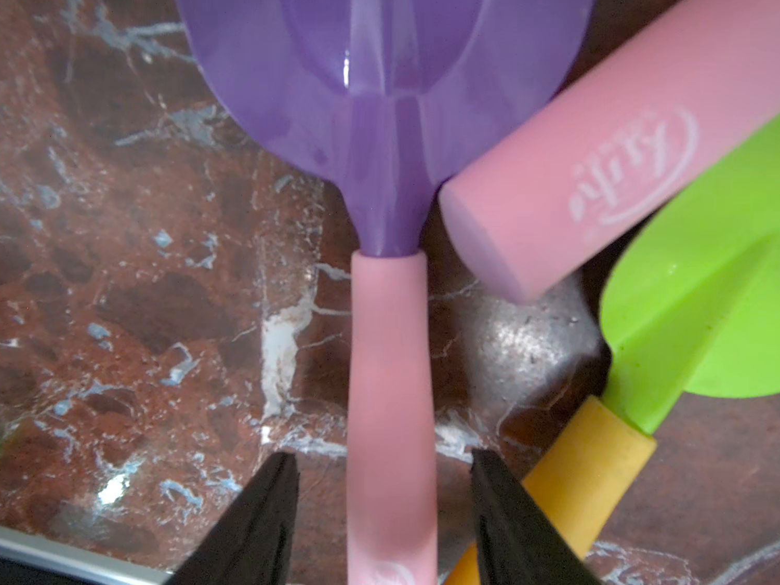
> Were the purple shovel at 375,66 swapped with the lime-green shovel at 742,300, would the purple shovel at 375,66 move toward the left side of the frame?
No
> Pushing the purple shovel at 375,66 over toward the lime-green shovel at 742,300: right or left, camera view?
Right
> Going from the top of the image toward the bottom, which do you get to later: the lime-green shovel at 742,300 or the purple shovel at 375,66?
The lime-green shovel
